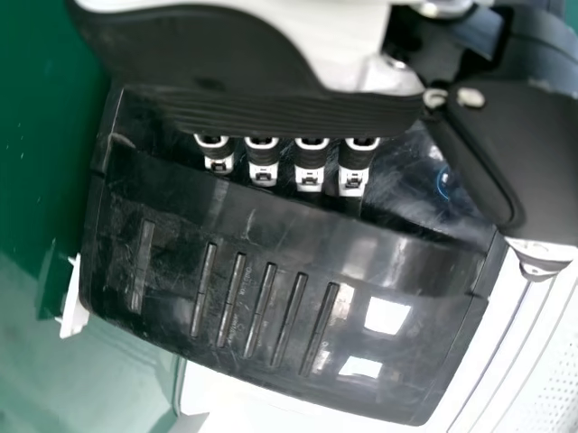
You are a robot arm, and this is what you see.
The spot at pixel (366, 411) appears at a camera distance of 0.187m.
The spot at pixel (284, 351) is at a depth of 0.188m.
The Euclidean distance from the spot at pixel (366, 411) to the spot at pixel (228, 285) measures 0.112m.
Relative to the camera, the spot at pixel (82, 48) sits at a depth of 0.172m.
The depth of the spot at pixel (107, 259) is 0.202m.
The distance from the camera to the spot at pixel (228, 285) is 0.189m.
